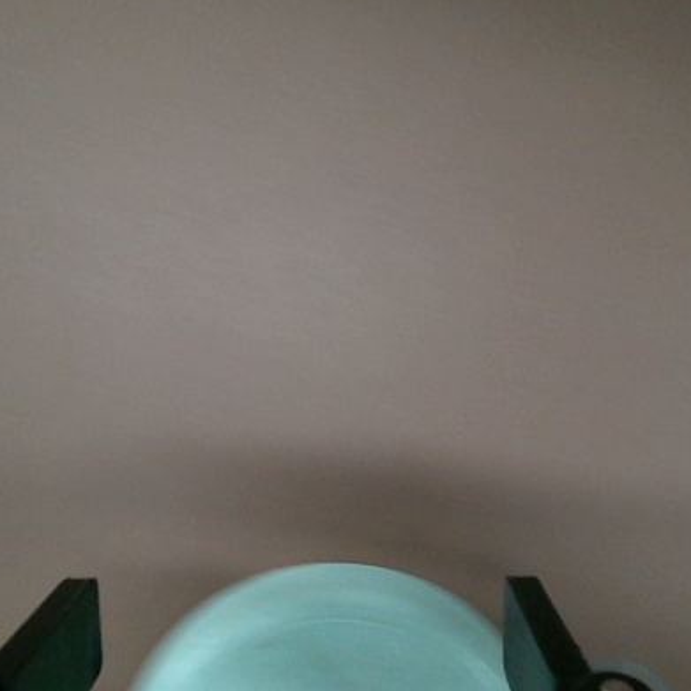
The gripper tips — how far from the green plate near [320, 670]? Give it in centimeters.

About 14.0 centimeters

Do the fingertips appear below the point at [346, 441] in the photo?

Yes

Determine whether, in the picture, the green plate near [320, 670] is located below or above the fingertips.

Below

